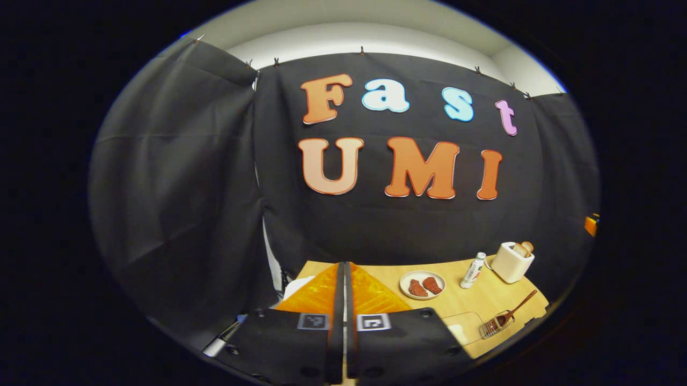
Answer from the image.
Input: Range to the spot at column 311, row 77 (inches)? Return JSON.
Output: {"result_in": 26.9}
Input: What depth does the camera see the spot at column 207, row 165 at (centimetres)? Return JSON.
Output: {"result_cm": 53.5}
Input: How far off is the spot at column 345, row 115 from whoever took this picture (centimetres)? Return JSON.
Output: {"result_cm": 71.9}
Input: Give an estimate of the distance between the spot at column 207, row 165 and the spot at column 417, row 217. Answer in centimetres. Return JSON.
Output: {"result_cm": 98.0}
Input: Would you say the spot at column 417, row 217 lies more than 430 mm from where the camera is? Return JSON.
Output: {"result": true}
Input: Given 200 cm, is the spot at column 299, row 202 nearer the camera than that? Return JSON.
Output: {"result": true}
